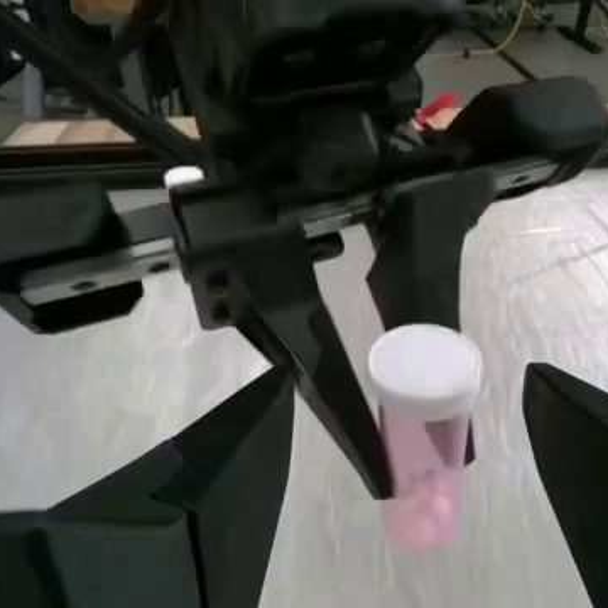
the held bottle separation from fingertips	0.7 inches
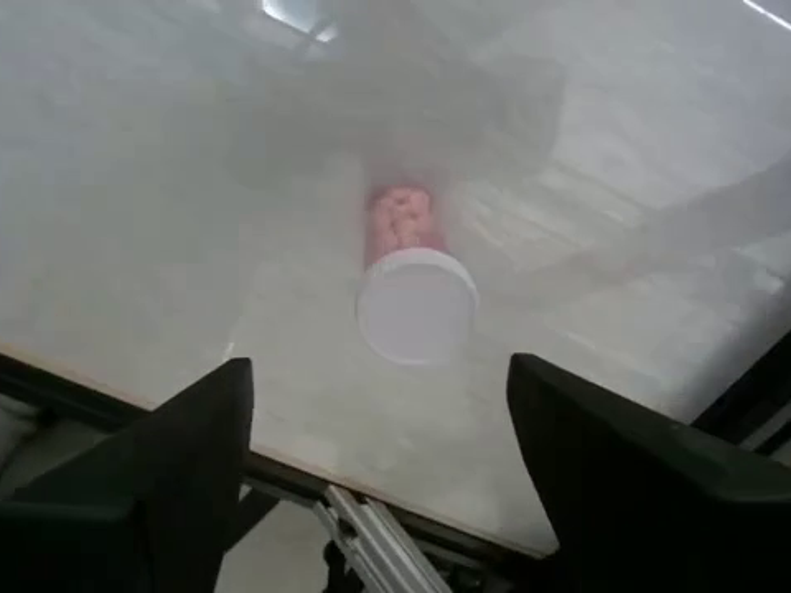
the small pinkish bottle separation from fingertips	1.0 inches
